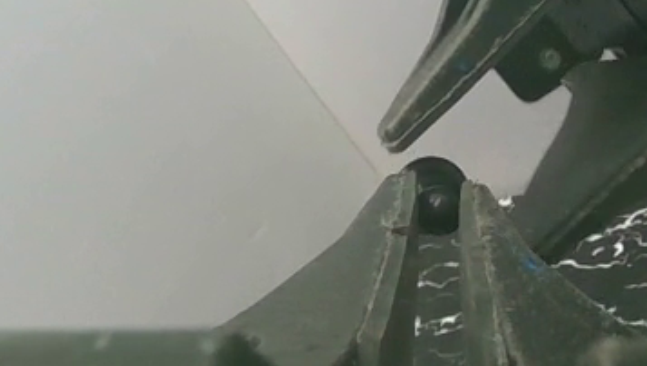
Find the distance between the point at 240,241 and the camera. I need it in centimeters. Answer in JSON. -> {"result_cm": 81.5}
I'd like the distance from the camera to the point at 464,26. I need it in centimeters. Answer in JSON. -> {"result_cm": 15.3}
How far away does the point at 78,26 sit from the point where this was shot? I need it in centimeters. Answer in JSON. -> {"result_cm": 72.6}
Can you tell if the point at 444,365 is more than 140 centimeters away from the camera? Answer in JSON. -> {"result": false}
